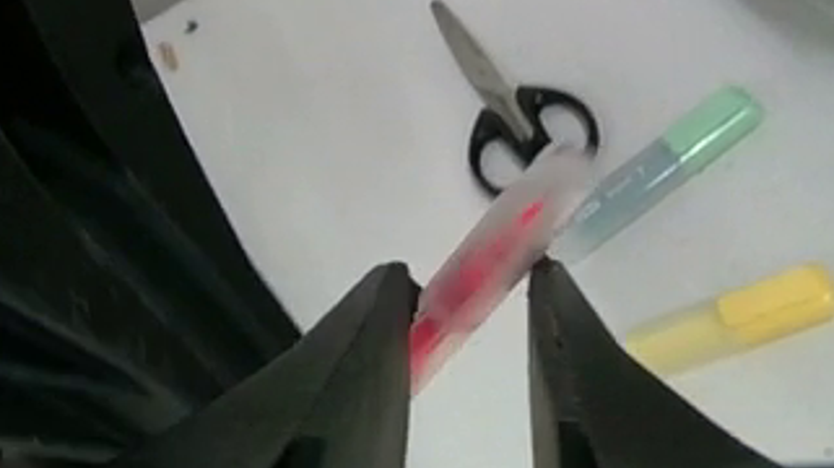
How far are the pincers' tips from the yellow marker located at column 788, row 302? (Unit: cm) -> ~27.7cm
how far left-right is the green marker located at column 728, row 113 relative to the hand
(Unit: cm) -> right 10.6cm
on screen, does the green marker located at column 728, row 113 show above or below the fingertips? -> above
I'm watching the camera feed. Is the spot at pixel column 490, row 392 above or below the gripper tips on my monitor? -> below
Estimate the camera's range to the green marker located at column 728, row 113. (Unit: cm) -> ~45.9cm
